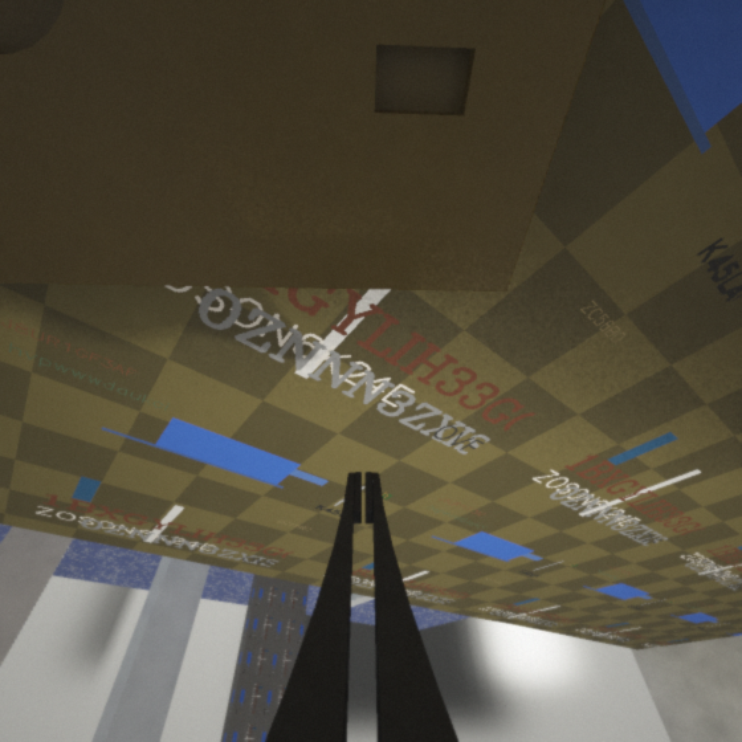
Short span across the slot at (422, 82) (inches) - 0.4 in
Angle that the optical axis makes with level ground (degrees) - 46 degrees
